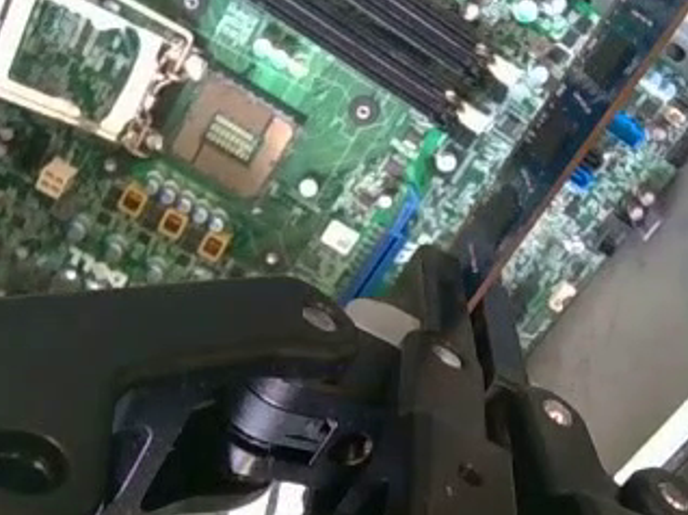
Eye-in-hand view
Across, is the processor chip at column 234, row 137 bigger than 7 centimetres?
no
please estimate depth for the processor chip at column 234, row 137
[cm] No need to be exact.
34 centimetres
